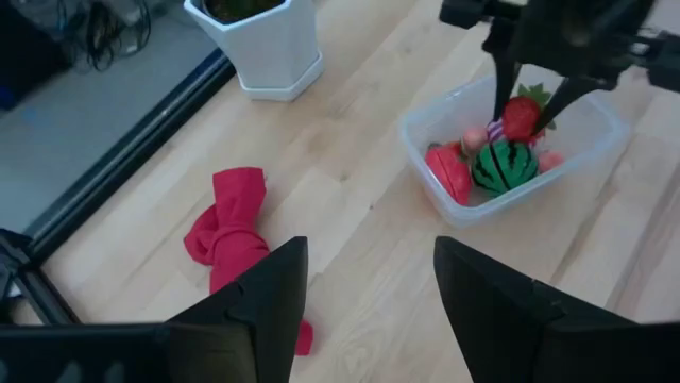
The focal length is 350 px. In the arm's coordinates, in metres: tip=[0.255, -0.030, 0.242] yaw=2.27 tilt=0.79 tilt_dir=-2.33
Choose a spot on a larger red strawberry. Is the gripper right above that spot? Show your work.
Larger red strawberry: pixel (521, 115)
Going straight down, the gripper lands at: (383, 322)
Offset right in the image ~ 0.130 m
Offset up in the image ~ 0.160 m
Image right, in the arm's axes = (cos(yaw), sin(yaw)) = (cos(2.27), sin(2.27)) = (-0.644, 0.765)
Image up, in the arm's axes = (-sin(yaw), cos(yaw)) = (-0.765, -0.644)
Move = offset right * image right + offset up * image up = 0.130 * (-0.644, 0.765) + 0.160 * (-0.765, -0.644) = (-0.206, -0.004) m
Goal = tip + move = (0.255, -0.030) + (-0.206, -0.004) = (0.049, -0.034) m
Length of the move = sqrt((-0.206)**2 + (-0.004)**2) = 0.206 m
Lined up (within 0.02 m)? 0.206 >= 0.02, so no
